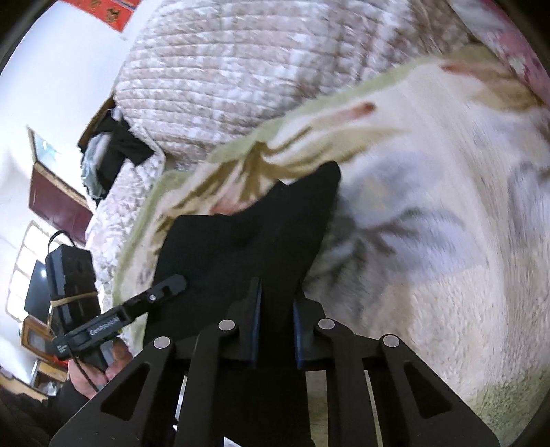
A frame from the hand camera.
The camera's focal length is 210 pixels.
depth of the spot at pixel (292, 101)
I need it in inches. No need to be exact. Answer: roughly 15 in
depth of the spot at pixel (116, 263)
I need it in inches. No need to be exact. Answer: roughly 17 in
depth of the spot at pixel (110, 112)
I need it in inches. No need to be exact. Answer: roughly 20 in
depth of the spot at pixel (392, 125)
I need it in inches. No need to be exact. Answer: roughly 7 in
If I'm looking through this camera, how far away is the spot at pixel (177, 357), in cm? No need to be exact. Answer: roughly 6 cm
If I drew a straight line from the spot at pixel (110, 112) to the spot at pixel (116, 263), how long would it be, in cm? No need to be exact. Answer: roughly 55 cm
